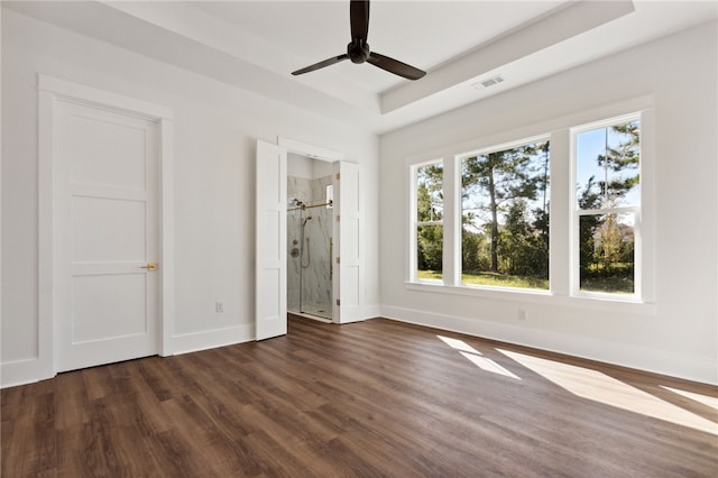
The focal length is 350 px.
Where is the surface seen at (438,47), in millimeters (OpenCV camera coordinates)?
(857, -2072, 3773)

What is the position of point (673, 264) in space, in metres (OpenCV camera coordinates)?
(2.74, 0.22, 3.04)

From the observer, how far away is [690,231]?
9.71ft

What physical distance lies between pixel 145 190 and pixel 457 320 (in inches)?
157

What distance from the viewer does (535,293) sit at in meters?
3.94

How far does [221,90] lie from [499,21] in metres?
3.00

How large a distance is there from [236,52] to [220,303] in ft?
8.71

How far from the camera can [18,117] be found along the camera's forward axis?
283 centimetres

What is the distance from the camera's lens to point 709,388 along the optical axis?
273 cm

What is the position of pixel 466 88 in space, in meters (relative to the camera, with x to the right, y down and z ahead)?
(1.26, -1.78, 4.11)

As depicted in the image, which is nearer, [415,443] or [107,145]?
[415,443]

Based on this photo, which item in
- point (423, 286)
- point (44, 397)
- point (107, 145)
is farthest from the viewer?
point (423, 286)

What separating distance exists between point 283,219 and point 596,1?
3.78m

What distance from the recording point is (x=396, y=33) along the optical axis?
3523mm

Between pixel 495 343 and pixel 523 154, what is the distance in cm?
227

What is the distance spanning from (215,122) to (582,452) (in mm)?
4299

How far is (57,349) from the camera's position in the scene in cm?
301

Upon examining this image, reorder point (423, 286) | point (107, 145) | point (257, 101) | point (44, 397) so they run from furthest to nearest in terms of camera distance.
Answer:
point (423, 286) > point (257, 101) > point (107, 145) > point (44, 397)

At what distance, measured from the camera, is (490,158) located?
450cm

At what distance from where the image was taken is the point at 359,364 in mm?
3309

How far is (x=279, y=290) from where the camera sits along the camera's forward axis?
14.5ft

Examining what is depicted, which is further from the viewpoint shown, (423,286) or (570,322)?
(423,286)
